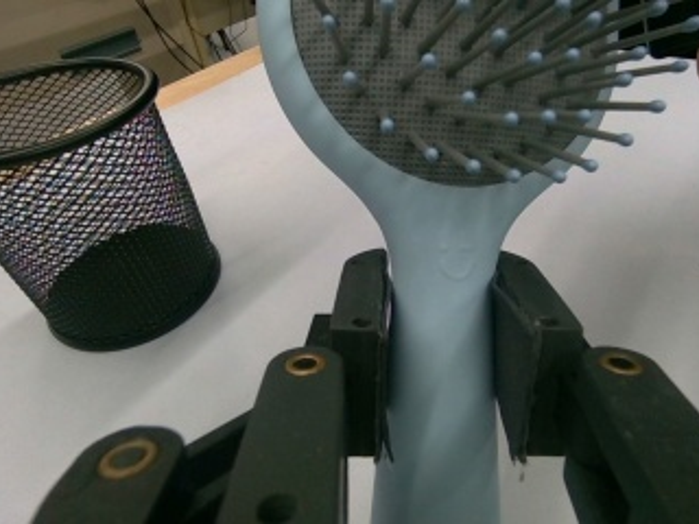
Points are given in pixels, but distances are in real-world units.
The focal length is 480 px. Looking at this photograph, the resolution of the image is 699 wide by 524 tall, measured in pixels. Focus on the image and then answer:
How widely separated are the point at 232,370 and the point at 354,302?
13.5 cm

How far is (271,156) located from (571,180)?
195 mm

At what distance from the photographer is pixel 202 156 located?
1.127 feet

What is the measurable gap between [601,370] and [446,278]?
0.03 m

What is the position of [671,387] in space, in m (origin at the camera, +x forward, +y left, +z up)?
(0.061, -0.044, -0.017)

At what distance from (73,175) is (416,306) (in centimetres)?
13.9

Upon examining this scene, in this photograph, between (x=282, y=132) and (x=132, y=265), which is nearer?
(x=132, y=265)

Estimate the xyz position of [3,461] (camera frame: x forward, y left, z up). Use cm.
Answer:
(18.6, 12.8, -7.4)

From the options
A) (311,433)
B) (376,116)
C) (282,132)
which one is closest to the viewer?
(311,433)

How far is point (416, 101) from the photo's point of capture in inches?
3.02

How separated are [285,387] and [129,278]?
0.521ft

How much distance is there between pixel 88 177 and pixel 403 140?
0.14 metres

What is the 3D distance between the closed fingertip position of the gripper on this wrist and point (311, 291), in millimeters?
124

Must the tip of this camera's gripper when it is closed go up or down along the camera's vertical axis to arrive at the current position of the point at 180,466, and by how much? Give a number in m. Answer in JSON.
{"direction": "down", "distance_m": 0.018}

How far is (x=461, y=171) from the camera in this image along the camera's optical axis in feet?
0.27

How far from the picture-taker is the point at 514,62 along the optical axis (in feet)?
0.24

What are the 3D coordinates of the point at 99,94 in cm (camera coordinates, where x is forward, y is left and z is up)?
(21.0, 10.6, 7.1)

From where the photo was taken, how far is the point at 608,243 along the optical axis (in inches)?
8.97

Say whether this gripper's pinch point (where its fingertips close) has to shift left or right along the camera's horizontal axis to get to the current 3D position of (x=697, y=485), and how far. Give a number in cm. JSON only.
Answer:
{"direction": "right", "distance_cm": 1.7}

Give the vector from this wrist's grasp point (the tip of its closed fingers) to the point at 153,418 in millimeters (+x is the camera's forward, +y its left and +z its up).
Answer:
(79, 95, -54)

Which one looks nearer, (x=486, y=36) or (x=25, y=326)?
(x=486, y=36)

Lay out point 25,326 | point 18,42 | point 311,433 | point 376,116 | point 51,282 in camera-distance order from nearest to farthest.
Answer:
1. point 311,433
2. point 376,116
3. point 51,282
4. point 25,326
5. point 18,42

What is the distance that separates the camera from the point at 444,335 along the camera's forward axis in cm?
8.6

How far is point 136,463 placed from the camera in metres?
0.06

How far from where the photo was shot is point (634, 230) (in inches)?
9.13

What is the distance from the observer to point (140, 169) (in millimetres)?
186

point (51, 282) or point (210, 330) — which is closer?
point (51, 282)
